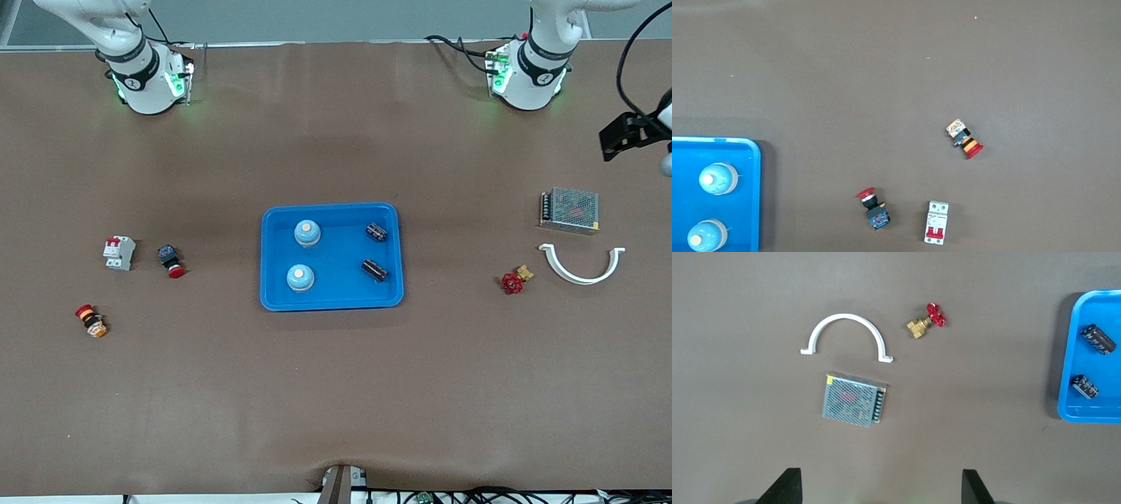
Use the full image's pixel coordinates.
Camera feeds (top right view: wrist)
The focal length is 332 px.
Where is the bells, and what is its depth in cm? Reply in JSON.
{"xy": [718, 178], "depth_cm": 62.9}
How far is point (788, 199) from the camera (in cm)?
66.7
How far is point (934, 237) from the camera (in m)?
0.597
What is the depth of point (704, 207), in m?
0.667
